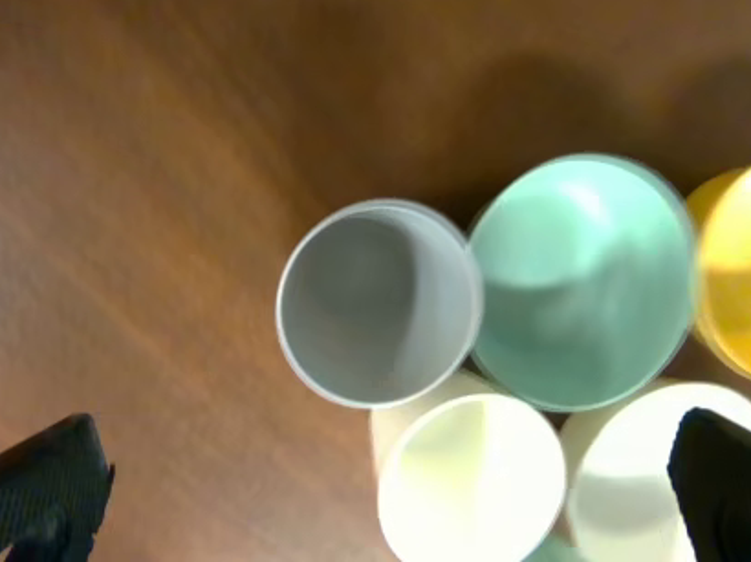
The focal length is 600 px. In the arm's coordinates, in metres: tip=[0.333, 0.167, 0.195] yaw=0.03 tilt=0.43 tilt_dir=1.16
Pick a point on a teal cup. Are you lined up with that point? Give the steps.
Teal cup: pixel (583, 235)
Going straight down, the gripper lands at: (315, 274)
Offset right in the picture ≈ 0.144 m
Offset up in the picture ≈ 0.019 m
Picture right, in the arm's axes = (cos(yaw), sin(yaw)) = (cos(0.03), sin(0.03)) = (1.000, 0.030)
Picture up, in the arm's axes = (-sin(yaw), cos(yaw)) = (-0.030, 1.000)
Move = offset right × picture right + offset up × picture up = 0.144 × (1.000, 0.030) + 0.019 × (-0.030, 1.000) = (0.143, 0.023) m
Goal = tip + move = (0.333, 0.167) + (0.143, 0.023) = (0.476, 0.190) m
Length of the move = √(0.143² + 0.023²) = 0.145 m
Lined up (within 0.02 m)? 0.145 ≥ 0.02, so no
